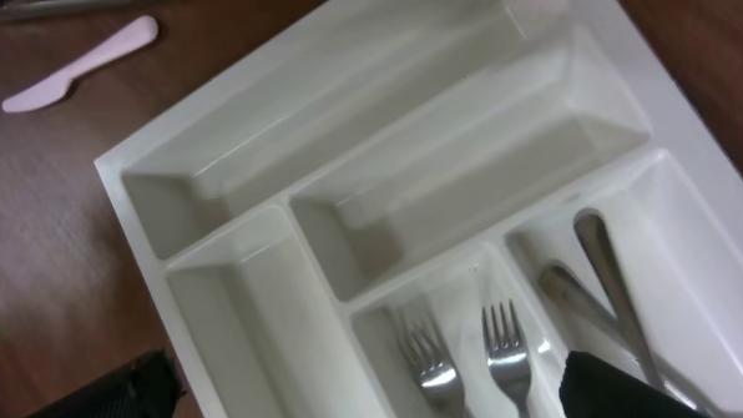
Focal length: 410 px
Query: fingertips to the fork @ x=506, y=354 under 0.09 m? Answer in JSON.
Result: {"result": false}
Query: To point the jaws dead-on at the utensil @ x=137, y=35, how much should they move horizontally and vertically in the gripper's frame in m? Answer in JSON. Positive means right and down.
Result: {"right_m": -0.196, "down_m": -0.075}
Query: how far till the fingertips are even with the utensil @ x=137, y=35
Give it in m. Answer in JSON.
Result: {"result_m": 0.303}
